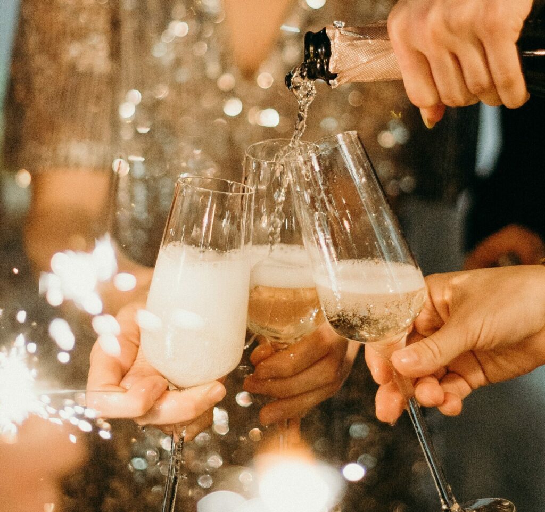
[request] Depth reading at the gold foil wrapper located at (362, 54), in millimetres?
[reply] 477 mm
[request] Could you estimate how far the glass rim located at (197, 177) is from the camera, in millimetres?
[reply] 402 mm
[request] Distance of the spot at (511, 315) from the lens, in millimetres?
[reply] 457 mm
